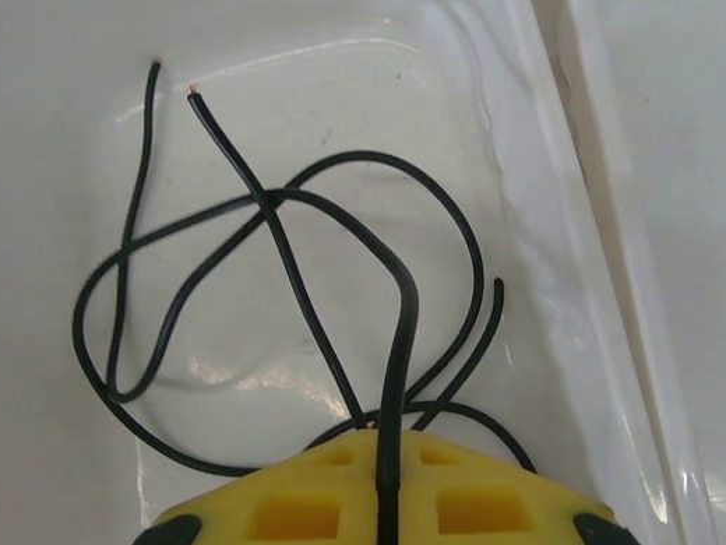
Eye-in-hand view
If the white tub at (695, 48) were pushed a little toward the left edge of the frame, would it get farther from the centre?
no
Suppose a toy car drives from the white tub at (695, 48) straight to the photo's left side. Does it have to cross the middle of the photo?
yes
